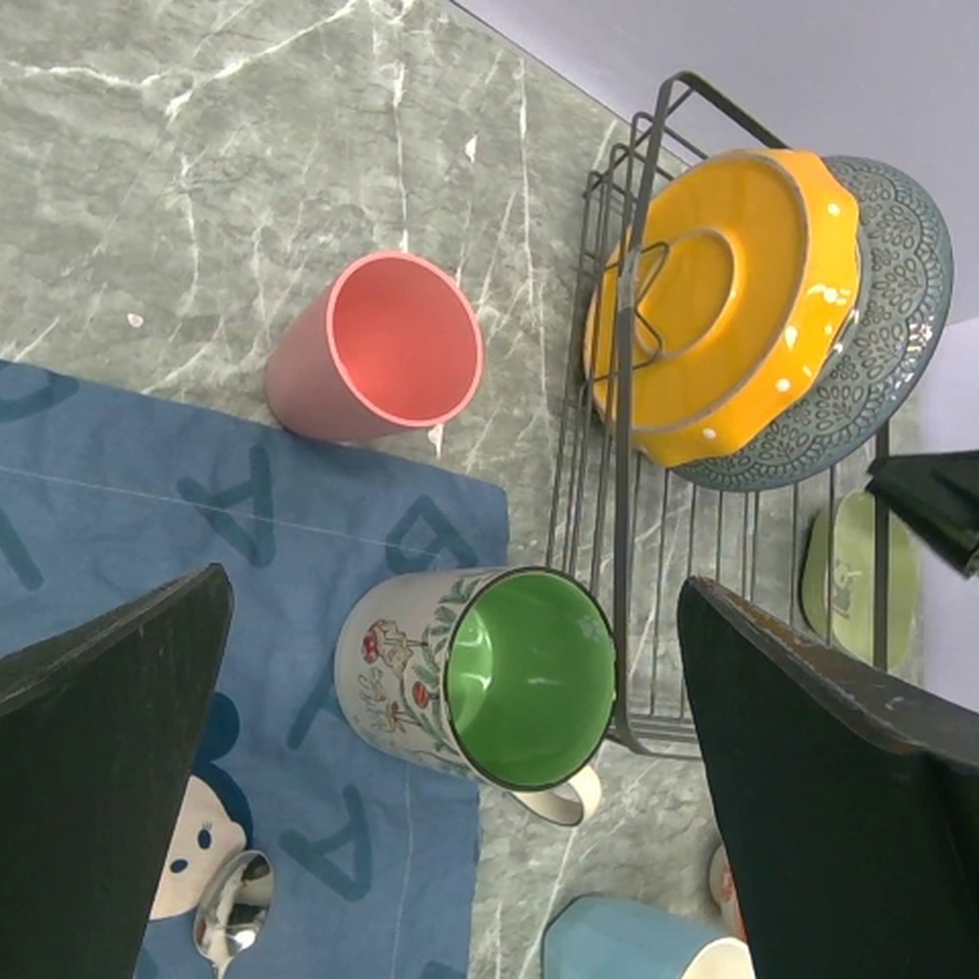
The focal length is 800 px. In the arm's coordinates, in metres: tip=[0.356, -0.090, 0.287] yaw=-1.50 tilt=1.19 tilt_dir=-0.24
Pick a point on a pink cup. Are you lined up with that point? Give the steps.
Pink cup: pixel (382, 357)
Spot straight below the gripper: (112, 626)
Gap right in the image ~ 0.106 m
Gap up in the image ~ 0.139 m
Image right, in the arm's axes = (cos(yaw), sin(yaw)) = (cos(-1.50), sin(-1.50)) = (0.071, -0.997)
Image up, in the arm's axes = (-sin(yaw), cos(yaw)) = (0.997, 0.071)
Move = gap right * image right + gap up * image up = 0.106 * (0.071, -0.997) + 0.139 * (0.997, 0.071) = (0.146, -0.096) m
New position = tip + move = (0.356, -0.090) + (0.146, -0.096) = (0.502, -0.186) m
Length of the move = sqrt(0.146**2 + (-0.096)**2) = 0.175 m
Lined up (within 0.02 m)? 0.175 >= 0.02, so no
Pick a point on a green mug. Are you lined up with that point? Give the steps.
Green mug: pixel (527, 684)
Spot straight below the gripper: (112, 626)
Gap right in the image ~ 0.200 m
Gap up in the image ~ -0.025 m
Image right, in the arm's axes = (cos(yaw), sin(yaw)) = (cos(-1.50), sin(-1.50)) = (0.071, -0.997)
Image up, in the arm's axes = (-sin(yaw), cos(yaw)) = (0.997, 0.071)
Move = gap right * image right + gap up * image up = 0.200 * (0.071, -0.997) + (-0.025) * (0.997, 0.071) = (-0.011, -0.201) m
New position = tip + move = (0.356, -0.090) + (-0.011, -0.201) = (0.345, -0.291) m
Length of the move = sqrt((-0.011)**2 + (-0.201)**2) = 0.201 m
Lined up (within 0.02 m)? 0.201 >= 0.02, so no
